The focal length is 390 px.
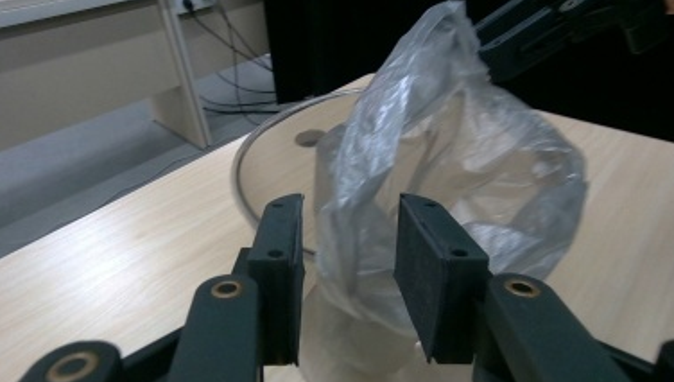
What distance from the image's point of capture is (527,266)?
0.466ft

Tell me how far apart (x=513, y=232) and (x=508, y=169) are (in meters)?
0.03

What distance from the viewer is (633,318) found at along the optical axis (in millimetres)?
296

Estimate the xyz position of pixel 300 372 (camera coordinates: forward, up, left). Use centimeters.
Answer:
(27.2, -12.9, 2.6)

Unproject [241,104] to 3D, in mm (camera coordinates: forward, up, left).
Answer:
(2184, 484, 542)

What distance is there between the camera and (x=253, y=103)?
220.6 cm

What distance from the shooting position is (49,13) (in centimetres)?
119.6

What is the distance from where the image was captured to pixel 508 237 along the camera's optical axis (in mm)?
145

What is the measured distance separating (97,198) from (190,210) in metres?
1.41

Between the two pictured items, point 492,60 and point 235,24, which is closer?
point 492,60

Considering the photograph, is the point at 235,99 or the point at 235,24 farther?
the point at 235,99

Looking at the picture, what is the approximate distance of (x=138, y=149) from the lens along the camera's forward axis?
1.88 m

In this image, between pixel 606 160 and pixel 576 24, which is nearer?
pixel 576 24

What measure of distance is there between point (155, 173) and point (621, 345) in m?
1.75

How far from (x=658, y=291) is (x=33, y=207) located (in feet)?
6.36

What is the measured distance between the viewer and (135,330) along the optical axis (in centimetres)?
30.5

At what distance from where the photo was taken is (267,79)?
2462 mm

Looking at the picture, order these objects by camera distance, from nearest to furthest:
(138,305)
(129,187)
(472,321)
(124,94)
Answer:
1. (472,321)
2. (138,305)
3. (124,94)
4. (129,187)

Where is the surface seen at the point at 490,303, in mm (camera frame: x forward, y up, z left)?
(68, -20, -27)

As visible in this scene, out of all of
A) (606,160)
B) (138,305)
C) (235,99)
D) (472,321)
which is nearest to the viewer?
(472,321)

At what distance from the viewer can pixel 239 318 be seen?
5.9 centimetres

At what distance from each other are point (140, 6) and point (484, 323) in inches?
66.34

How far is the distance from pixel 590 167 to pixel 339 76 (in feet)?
4.39
